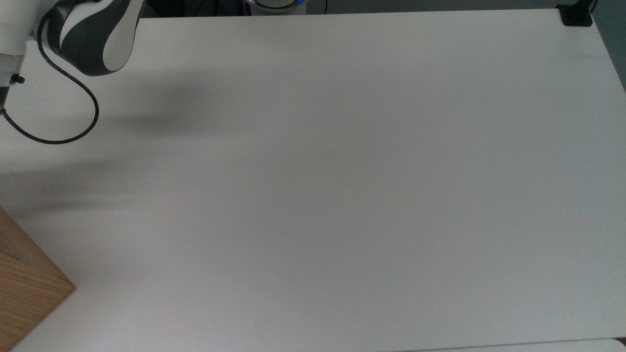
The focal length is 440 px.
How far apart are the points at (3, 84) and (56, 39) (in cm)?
9.1
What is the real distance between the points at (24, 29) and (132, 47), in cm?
13.5
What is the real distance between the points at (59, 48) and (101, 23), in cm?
7.4
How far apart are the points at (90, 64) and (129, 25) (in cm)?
7.9
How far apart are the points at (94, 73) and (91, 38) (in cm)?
5.9
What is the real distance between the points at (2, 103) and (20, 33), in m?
0.108
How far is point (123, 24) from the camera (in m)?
0.616
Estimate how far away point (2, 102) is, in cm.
60.4
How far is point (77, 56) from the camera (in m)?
0.600
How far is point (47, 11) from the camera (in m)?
0.592
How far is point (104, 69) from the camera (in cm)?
62.5
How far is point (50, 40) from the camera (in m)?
0.606
